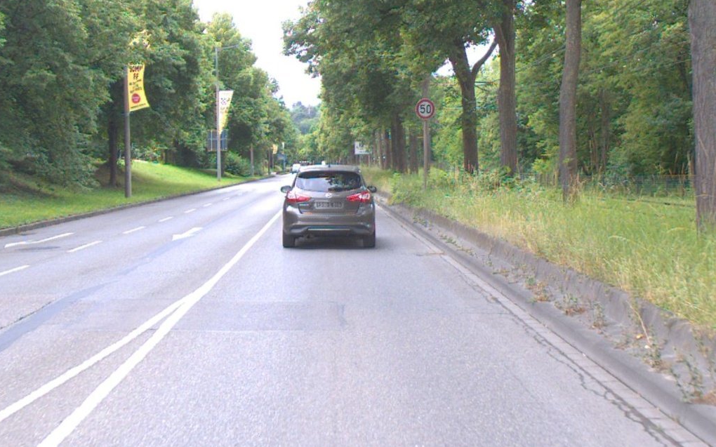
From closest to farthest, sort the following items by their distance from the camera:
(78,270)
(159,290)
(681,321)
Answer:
(681,321) → (159,290) → (78,270)

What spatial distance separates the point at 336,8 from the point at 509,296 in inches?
870

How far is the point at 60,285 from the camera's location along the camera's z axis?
580 inches

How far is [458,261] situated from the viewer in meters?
18.5

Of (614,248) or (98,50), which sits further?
(98,50)

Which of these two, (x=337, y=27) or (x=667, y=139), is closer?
(x=337, y=27)

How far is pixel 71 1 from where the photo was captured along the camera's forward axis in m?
39.1

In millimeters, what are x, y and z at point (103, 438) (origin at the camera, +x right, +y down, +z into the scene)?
(-1462, 1174, 6577)

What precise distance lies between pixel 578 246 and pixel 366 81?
51.0 metres

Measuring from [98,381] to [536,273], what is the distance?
7.28 metres

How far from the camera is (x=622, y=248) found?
11.3 m

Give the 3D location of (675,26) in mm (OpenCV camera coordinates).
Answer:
(14731, -8715, 52251)

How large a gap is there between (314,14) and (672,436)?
33357 millimetres

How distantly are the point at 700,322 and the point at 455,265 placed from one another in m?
9.41

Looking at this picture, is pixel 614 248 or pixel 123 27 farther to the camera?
pixel 123 27

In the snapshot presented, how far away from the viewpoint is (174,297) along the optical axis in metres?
13.2

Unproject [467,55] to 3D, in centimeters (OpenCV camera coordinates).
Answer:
(364, -530, 3735)

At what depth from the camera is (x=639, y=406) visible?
295 inches

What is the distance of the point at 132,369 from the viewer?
8608 mm

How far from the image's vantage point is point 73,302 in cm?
1265

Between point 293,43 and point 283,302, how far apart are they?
2648 centimetres

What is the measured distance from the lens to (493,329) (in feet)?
35.8

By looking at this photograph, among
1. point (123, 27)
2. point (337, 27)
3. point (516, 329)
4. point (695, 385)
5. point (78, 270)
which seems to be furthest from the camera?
point (123, 27)
